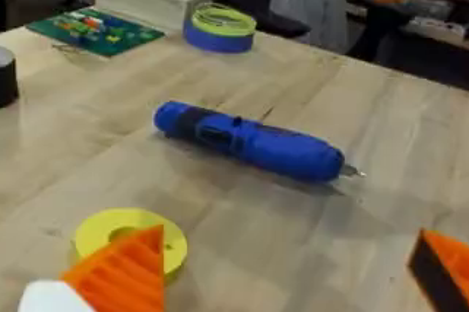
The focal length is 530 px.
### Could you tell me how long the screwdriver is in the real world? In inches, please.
9.4

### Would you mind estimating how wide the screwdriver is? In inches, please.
1.6

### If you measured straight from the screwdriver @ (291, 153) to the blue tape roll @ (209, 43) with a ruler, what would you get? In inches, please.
15.5

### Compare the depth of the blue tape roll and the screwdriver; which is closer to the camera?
screwdriver

